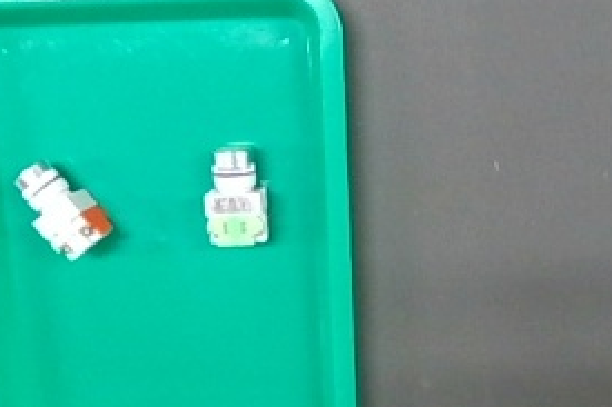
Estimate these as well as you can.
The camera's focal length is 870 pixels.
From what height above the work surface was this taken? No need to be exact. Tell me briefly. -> The lens's height over the work surface is 0.58 m.
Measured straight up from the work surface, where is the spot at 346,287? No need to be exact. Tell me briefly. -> The spot at 346,287 is 0.03 m above the work surface.
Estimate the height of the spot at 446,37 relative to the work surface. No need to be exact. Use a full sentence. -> Measured up from the work surface, the spot at 446,37 is at 0.00 m.
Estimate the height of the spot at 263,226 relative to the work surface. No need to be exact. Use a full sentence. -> Measured up from the work surface, the spot at 263,226 is at 0.03 m.
